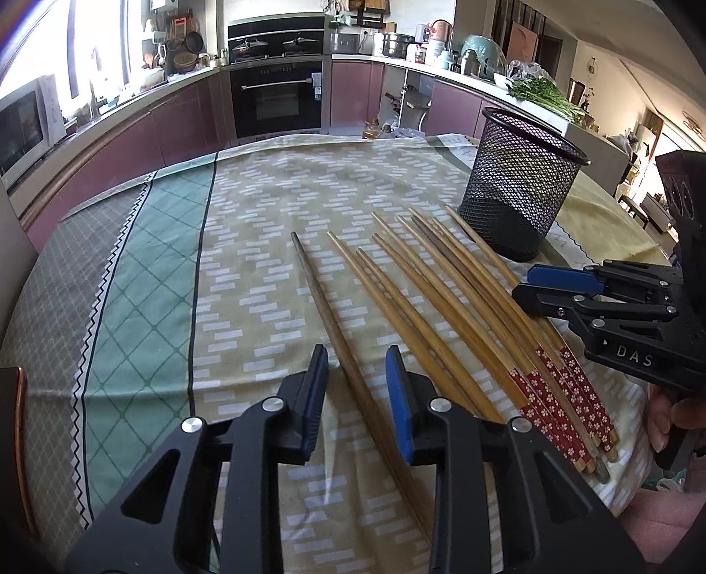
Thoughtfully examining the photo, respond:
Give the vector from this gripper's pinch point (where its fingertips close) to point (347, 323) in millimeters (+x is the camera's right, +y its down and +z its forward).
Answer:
(-4, -14, 14)

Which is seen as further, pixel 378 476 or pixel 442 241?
pixel 442 241

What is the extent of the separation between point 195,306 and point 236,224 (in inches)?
3.07

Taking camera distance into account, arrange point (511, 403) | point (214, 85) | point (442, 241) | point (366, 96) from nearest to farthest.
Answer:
point (511, 403) → point (442, 241) → point (214, 85) → point (366, 96)

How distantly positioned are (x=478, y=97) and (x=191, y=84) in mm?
1473

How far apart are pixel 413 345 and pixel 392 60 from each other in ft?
6.523

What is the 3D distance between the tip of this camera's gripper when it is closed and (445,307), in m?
0.061

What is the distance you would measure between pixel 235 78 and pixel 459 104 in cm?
174.8

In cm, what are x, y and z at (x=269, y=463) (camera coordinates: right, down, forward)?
(-2.1, 4.4, 5.5)

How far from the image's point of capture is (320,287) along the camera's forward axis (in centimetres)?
15.9

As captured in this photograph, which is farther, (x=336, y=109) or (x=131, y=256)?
(x=336, y=109)

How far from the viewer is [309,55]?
1.573 meters

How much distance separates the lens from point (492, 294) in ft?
0.526

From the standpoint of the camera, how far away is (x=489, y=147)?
6.09 inches

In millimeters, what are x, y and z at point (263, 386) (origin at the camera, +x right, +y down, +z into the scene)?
(-44, 48, 117)

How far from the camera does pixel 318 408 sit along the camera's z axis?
87 millimetres

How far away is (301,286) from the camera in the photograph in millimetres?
159

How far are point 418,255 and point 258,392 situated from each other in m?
0.130

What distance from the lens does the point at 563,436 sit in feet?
0.317

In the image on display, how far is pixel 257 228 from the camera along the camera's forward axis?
0.624 feet

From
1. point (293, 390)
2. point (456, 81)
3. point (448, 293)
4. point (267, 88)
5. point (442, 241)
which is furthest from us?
point (267, 88)

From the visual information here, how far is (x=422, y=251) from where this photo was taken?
18.6 cm

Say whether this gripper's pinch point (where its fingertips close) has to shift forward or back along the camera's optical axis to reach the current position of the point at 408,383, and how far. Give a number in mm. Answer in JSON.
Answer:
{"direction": "back", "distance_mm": 42}

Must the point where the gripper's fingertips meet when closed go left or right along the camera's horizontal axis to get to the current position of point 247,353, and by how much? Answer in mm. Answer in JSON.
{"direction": "left", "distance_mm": 55}

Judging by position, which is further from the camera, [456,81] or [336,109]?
[336,109]

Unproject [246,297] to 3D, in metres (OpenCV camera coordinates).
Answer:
(-0.064, 0.007, 0.151)

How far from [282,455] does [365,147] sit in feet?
1.014
